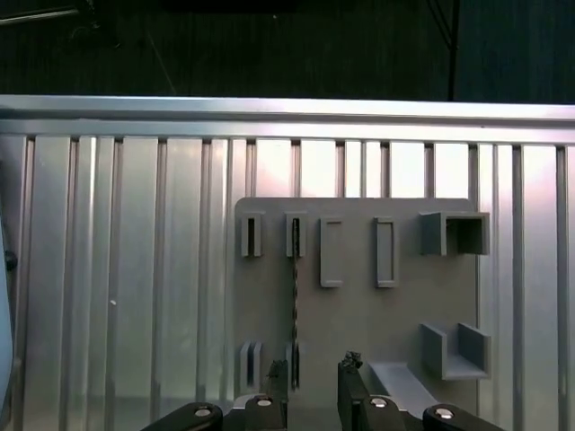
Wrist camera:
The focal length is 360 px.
nearer to lens (pixel (352, 372) / pixel (335, 350)) ... Pixel (352, 372)
pixel (531, 74) compared to pixel (360, 122), nearer ... Pixel (360, 122)
more distant: pixel (477, 14) or pixel (133, 153) ... Pixel (477, 14)
pixel (67, 208) z-depth ... 31.0 centimeters
